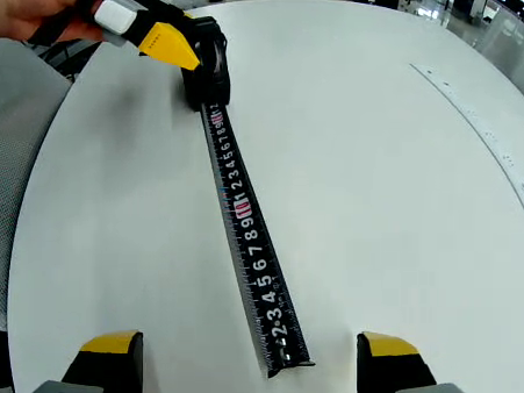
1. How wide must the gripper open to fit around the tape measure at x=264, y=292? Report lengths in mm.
26 mm
